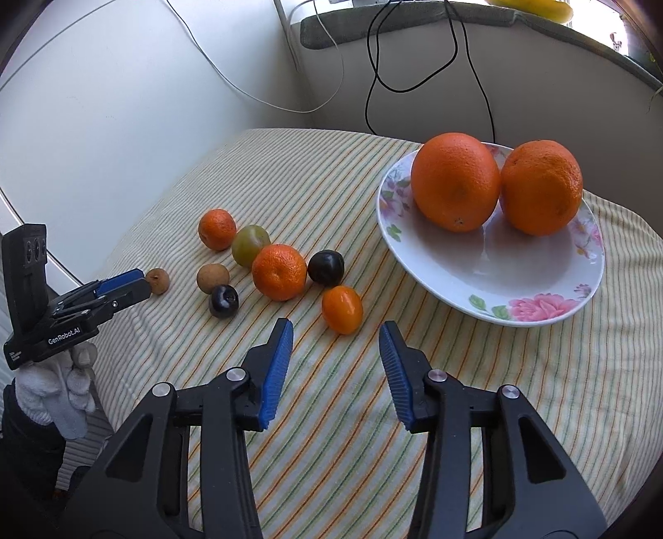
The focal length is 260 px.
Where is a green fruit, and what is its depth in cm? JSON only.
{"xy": [252, 238], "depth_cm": 19.0}
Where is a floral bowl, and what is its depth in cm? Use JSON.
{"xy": [498, 274], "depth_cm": 14.1}
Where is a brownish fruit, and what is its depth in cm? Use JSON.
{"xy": [210, 275], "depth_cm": 17.7}
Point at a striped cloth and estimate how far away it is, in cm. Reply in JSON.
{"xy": [337, 468], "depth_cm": 10.0}
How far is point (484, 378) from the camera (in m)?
0.112
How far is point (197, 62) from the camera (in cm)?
29.9
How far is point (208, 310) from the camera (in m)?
0.184
